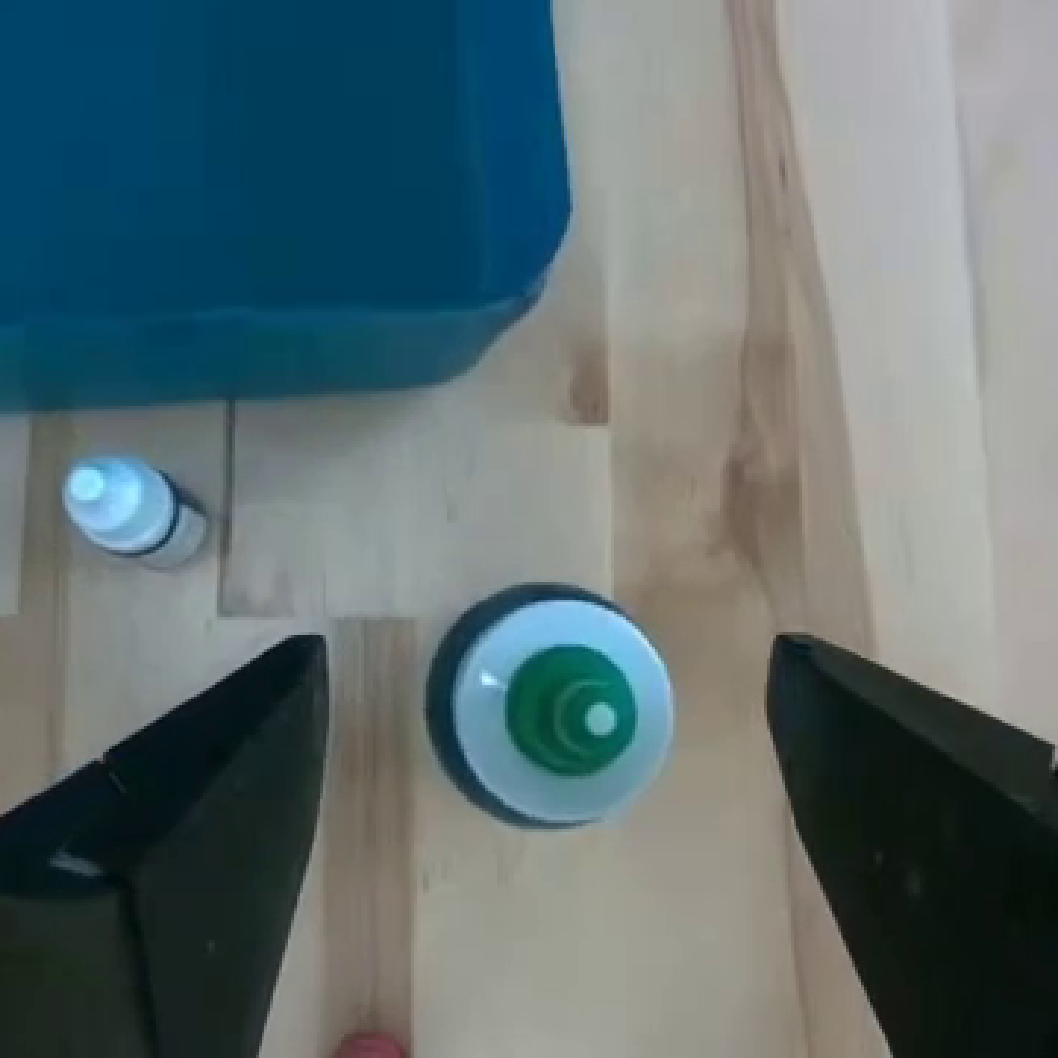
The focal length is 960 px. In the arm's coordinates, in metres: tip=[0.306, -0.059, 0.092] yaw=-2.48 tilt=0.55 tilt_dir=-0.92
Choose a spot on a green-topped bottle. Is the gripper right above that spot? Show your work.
Green-topped bottle: at (553, 706)
Spot straight below the gripper: (569, 690)
Gap right in the picture ≈ -0.002 m
Gap up in the picture ≈ -0.002 m
Picture right, in the arm's axes = (cos(yaw), sin(yaw)) = (cos(-2.48), sin(-2.48)) = (-0.789, -0.614)
Picture up, in the arm's axes = (-sin(yaw), cos(yaw)) = (0.614, -0.789)
Move = gap right × picture right + gap up × picture up = -0.002 × (-0.789, -0.614) + (-0.002) × (0.614, -0.789) = (0.000, 0.003) m
Target = tip + move = (0.306, -0.059) + (0.000, 0.003) = (0.306, -0.056) m
Length of the move = √(0.000² + 0.003²) = 0.003 m
Lined up (within 0.02 m)? 0.003 < 0.02, so yes
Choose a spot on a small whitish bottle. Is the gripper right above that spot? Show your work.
Small whitish bottle: at (133, 506)
Spot straight below the gripper: (569, 690)
Gap right in the picture ≈ -0.073 m
Gap up in the picture ≈ 0.034 m
Picture right, in the arm's axes = (cos(yaw), sin(yaw)) = (cos(-2.48), sin(-2.48)) = (-0.789, -0.614)
Picture up, in the arm's axes = (-sin(yaw), cos(yaw)) = (0.614, -0.789)
Move = gap right × picture right + gap up × picture up = -0.073 × (-0.789, -0.614) + 0.034 × (0.614, -0.789) = (0.078, 0.018) m
Target = tip + move = (0.306, -0.059) + (0.078, 0.018) = (0.384, -0.041) m
Length of the move = √(0.078² + 0.018²) = 0.080 m
Lined up (within 0.02 m)? 0.080 ≥ 0.02, so no
